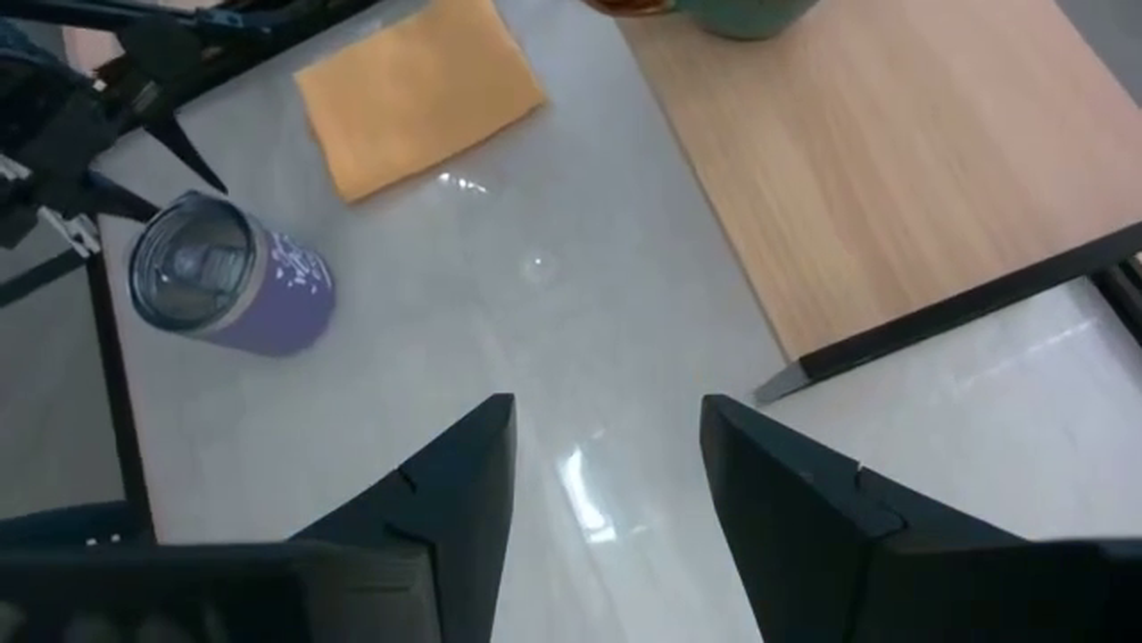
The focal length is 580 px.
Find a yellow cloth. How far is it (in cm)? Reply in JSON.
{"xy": [430, 86], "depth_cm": 49.9}
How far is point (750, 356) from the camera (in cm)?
42.5
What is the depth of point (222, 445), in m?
0.48
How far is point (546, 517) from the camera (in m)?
0.42
